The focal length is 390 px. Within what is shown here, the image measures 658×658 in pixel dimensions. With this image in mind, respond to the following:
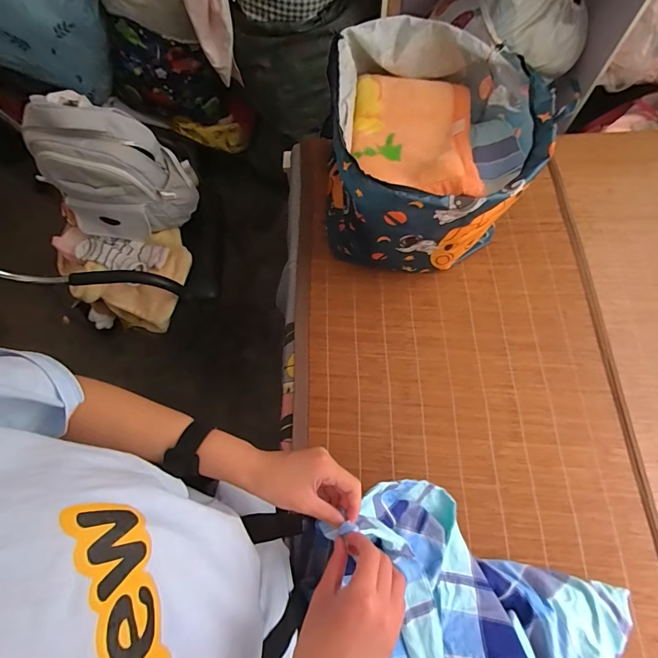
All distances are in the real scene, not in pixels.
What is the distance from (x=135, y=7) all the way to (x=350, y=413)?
58.48 inches

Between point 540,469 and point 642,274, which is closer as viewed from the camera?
point 540,469

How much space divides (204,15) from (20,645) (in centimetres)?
148.9

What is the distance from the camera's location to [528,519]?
0.79 metres

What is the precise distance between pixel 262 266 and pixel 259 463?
126.7 cm

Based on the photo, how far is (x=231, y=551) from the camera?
35.1cm

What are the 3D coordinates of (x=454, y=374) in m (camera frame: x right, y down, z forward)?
(0.292, 0.107, 0.906)

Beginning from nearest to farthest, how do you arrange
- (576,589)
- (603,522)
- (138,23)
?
(576,589) < (603,522) < (138,23)

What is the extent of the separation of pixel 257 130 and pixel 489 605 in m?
1.65

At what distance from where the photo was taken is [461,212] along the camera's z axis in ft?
2.41

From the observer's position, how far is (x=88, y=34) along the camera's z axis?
1.28 m

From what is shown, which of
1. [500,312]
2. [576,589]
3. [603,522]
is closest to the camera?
[576,589]

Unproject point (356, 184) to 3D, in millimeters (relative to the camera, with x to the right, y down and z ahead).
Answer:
(52, -274, 735)

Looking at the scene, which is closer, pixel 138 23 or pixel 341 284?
pixel 341 284

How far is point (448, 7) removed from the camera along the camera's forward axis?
1392 mm

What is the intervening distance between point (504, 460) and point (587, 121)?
1263mm

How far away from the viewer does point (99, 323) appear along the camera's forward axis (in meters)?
1.26

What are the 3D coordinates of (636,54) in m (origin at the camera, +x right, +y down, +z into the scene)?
(0.966, -0.860, 1.217)

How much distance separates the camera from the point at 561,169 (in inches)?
41.67

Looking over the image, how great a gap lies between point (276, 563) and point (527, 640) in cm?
49.6

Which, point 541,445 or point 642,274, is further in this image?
point 642,274

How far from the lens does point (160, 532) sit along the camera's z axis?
279mm

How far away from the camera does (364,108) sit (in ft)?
2.93
